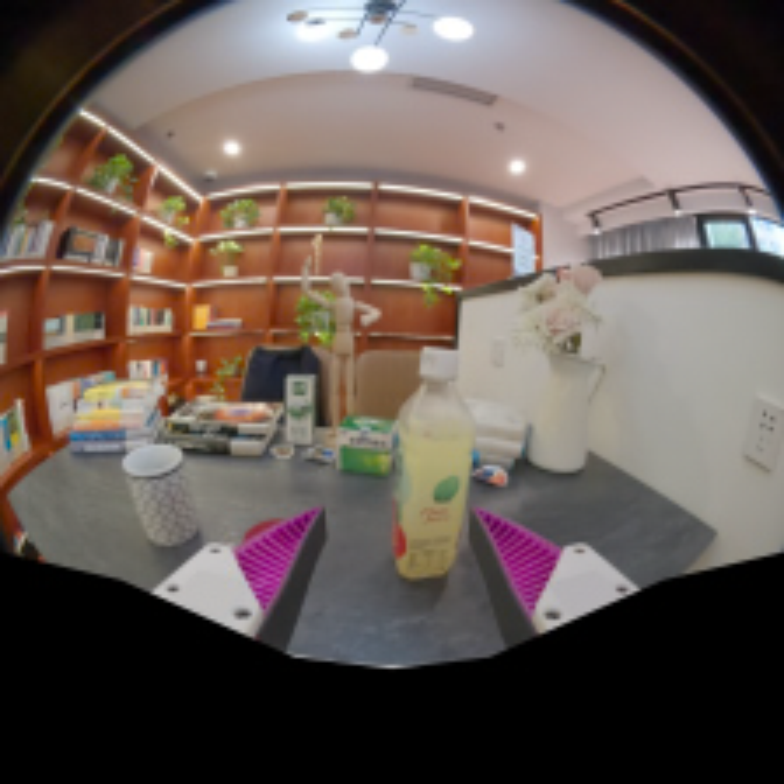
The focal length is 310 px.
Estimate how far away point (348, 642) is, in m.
0.185
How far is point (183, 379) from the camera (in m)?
2.185
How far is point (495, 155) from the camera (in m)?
1.844
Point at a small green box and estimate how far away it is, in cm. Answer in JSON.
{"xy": [365, 446], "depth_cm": 48.4}
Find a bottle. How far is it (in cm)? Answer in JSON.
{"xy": [432, 470], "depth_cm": 23.4}
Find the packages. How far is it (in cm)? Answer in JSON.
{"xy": [218, 425], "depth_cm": 52.1}
